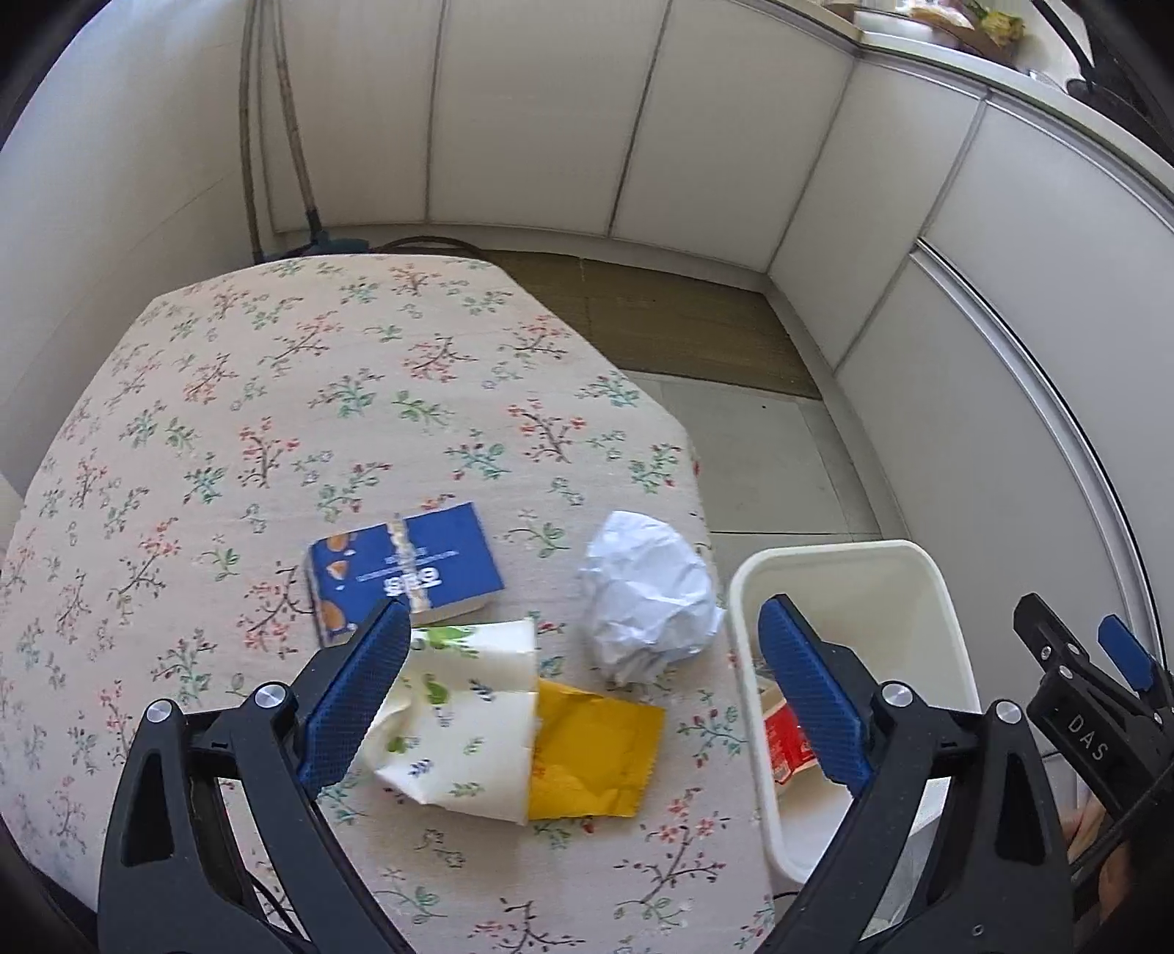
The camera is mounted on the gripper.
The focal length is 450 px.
Is the measured width of the tissue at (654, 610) below 3cm?
no

How far should the white bin at (878, 601) move left/right, up/down and forward/back, in the camera's frame, to reach where the flowered cloth at (271, 409) is? Measure in centimeters.
left: 49.5, then up: 16.2, then back: 6.8

is the tissue down or up from the flowered cloth at (271, 409) in the photo? one word answer
down

